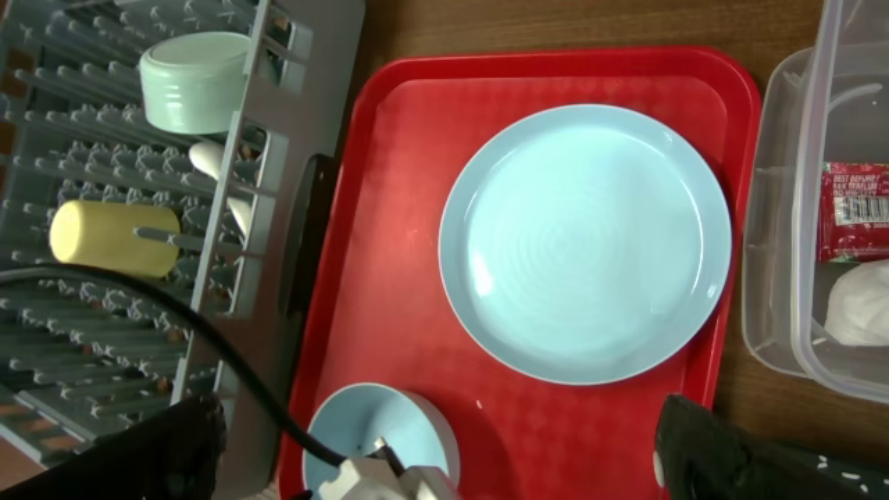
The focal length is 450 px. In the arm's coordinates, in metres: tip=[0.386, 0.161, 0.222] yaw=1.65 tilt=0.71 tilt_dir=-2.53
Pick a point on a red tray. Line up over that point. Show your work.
Red tray: pixel (557, 439)
Going straight down, the gripper lands at: (579, 354)
Gap right in the image ≈ -0.017 m
Gap up in the image ≈ -0.056 m
Image right, in the arm's axes = (cos(yaw), sin(yaw)) = (cos(1.65), sin(1.65)) = (-0.079, 0.997)
Image up, in the arm's axes = (-sin(yaw), cos(yaw)) = (-0.997, -0.079)
Move = gap right × image right + gap up × image up = -0.017 × (-0.079, 0.997) + (-0.056) × (-0.997, -0.079) = (0.057, -0.013) m
New position = tip + move = (0.386, 0.161) + (0.057, -0.013) = (0.443, 0.148) m
Length of the move = √(0.057² + (-0.013)²) = 0.058 m
Lined up to begin with (within 0.02 m)? 0.058 ≥ 0.02, so no
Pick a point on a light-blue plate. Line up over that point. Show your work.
Light-blue plate: pixel (585, 238)
Going straight down, the gripper lands at: (579, 354)
Gap right in the image ≈ 0.007 m
Gap up in the image ≈ 0.078 m
Image right, in the arm's axes = (cos(yaw), sin(yaw)) = (cos(1.65), sin(1.65)) = (-0.079, 0.997)
Image up, in the arm's axes = (-sin(yaw), cos(yaw)) = (-0.997, -0.079)
Move = gap right × image right + gap up × image up = 0.007 × (-0.079, 0.997) + 0.078 × (-0.997, -0.079) = (-0.078, 0.001) m
New position = tip + move = (0.386, 0.161) + (-0.078, 0.001) = (0.308, 0.162) m
Length of the move = √((-0.078)² + 0.001²) = 0.078 m
Lined up to begin with (within 0.02 m)? 0.078 ≥ 0.02, so no
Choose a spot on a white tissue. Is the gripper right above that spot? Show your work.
White tissue: pixel (856, 325)
Going straight down, the gripper lands at: (579, 354)
Gap right in the image ≈ 0.135 m
Gap up in the image ≈ 0.018 m
Image right, in the arm's axes = (cos(yaw), sin(yaw)) = (cos(1.65), sin(1.65)) = (-0.079, 0.997)
Image up, in the arm's axes = (-sin(yaw), cos(yaw)) = (-0.997, -0.079)
Move = gap right × image right + gap up × image up = 0.135 × (-0.079, 0.997) + 0.018 × (-0.997, -0.079) = (-0.029, 0.133) m
New position = tip + move = (0.386, 0.161) + (-0.029, 0.133) = (0.357, 0.294) m
Length of the move = √((-0.029)² + 0.133²) = 0.136 m
Lined up (within 0.02 m)? 0.136 ≥ 0.02, so no
